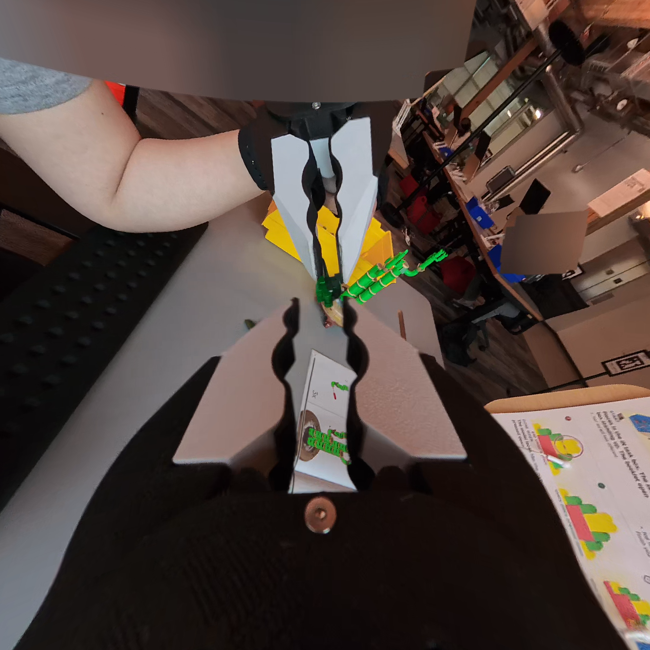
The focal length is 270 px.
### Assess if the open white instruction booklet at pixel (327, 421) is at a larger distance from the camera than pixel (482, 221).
no

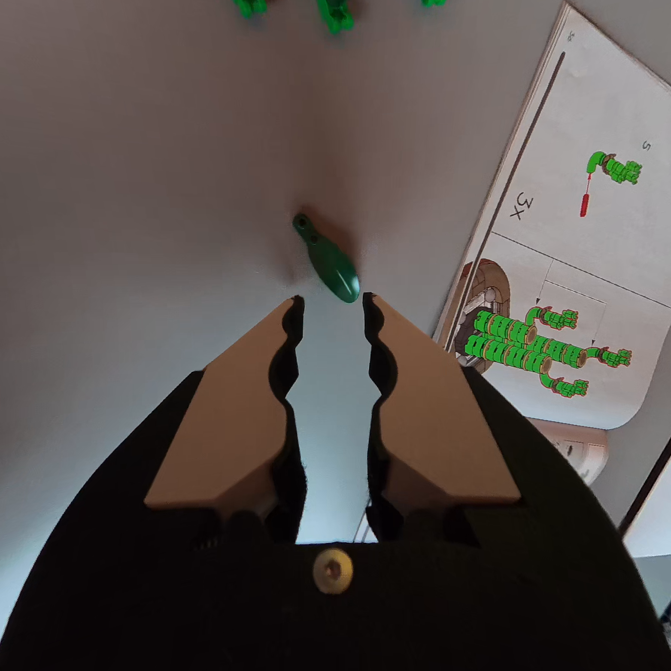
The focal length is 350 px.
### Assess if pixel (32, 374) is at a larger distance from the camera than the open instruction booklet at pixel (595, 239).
no

